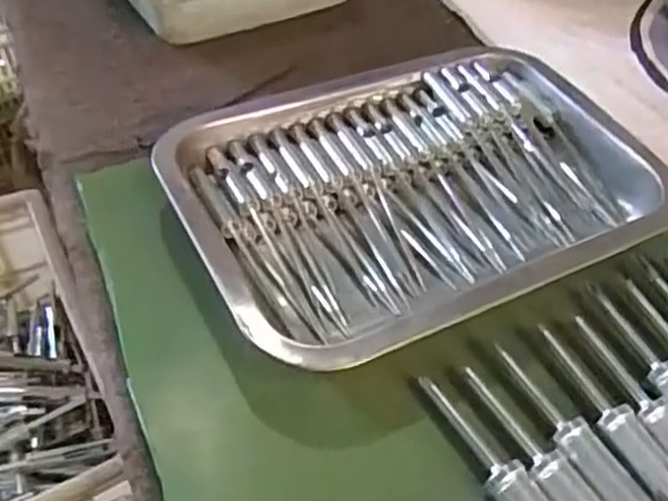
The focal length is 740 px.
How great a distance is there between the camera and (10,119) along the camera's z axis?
1.127 m

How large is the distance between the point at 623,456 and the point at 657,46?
1.206 feet

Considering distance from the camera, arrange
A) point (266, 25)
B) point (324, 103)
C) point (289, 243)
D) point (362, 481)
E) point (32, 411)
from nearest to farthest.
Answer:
point (362, 481) → point (289, 243) → point (324, 103) → point (266, 25) → point (32, 411)

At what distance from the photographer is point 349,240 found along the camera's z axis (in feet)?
1.350

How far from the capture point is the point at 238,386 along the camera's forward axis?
0.354 m

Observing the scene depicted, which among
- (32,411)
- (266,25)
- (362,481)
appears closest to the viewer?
(362,481)

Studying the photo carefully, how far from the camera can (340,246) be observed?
1.337 ft

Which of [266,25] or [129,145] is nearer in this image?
[129,145]

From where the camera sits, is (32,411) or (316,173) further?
(32,411)

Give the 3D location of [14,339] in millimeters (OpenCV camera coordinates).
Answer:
(-331, 93, 803)

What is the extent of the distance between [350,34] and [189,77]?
0.131m

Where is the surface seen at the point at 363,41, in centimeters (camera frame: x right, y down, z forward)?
(2.4, -16.5, 59.0)

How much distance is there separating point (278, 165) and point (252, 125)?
0.038 m

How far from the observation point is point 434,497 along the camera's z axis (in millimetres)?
320

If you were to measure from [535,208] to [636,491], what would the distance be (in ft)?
0.593

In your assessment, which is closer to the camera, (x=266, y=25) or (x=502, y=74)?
(x=502, y=74)

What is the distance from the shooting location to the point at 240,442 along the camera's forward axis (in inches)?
13.42

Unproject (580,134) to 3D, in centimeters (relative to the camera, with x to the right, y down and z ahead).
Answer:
(15.4, -7.2, 44.9)

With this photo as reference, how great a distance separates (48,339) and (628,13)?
2.123 ft

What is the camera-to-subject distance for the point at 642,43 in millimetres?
554

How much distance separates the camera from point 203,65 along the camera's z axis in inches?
21.50

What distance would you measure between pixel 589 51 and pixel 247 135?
27.0cm

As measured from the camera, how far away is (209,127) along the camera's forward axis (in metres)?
0.428
